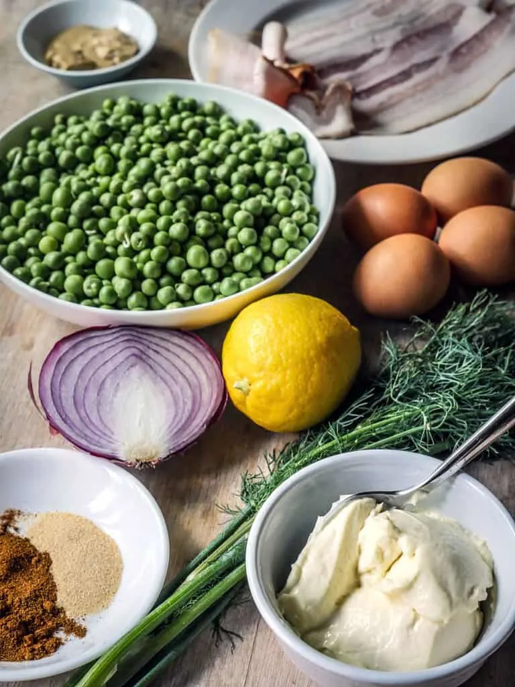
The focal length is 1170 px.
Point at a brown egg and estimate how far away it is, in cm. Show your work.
Location: (402, 277)
Opposite edges: (354, 293), (448, 260)
Size in pixels = √((448 − 354)² + (293 − 260)²) = 100 px
True size ≈ 4.8 cm
Distance from the camera = focal length × true size ÷ size in pixels = 1170 × 4.8 ÷ 100 = 56.2 cm
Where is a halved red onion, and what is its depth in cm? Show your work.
Location: (132, 392)
Opposite edges: (38, 390), (226, 393)
Size in pixels = √((226 − 38)² + (393 − 390)²) = 188 px
True size ≈ 8.7 cm
Distance from the camera = focal length × true size ÷ size in pixels = 1170 × 8.7 ÷ 188 = 54.1 cm
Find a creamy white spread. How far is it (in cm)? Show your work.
Location: (389, 588)
Opposite edges: (280, 594), (492, 583)
Size in pixels = √((492 − 280)² + (594 − 583)²) = 212 px
True size ≈ 8.1 cm
Distance from the camera = focal length × true size ÷ size in pixels = 1170 × 8.1 ÷ 212 = 44.7 cm
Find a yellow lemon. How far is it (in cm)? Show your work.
Location: (290, 361)
Opposite edges: (237, 407), (341, 314)
Size in pixels = √((341 − 237)² + (407 − 314)²) = 140 px
True size ≈ 6.3 cm
Distance from the camera = focal length × true size ÷ size in pixels = 1170 × 6.3 ÷ 140 = 52.6 cm
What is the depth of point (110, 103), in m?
0.646
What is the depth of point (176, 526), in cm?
51.9
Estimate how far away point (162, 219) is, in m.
0.574
